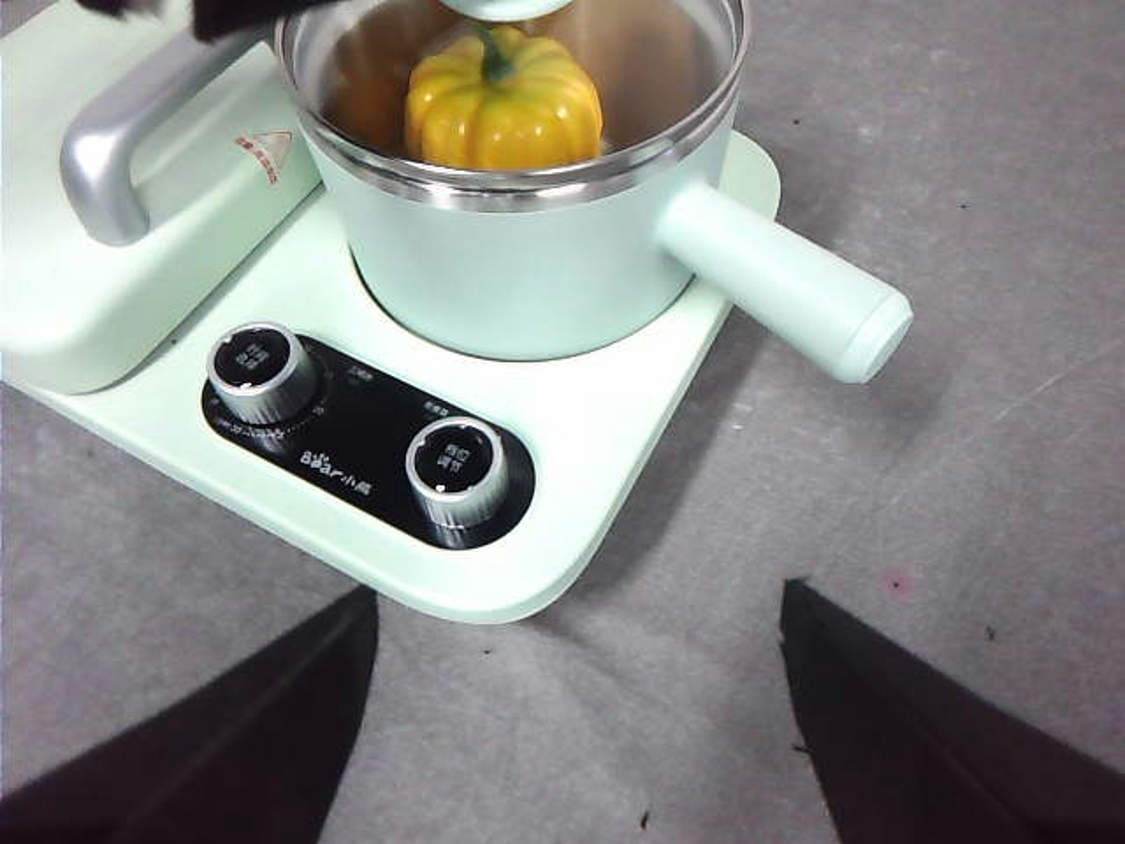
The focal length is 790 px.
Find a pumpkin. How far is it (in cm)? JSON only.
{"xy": [501, 92], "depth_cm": 30.9}
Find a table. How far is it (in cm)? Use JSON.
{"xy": [985, 530], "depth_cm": 32.7}
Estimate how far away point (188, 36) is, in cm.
29.8
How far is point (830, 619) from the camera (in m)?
0.105
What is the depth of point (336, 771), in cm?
10.7
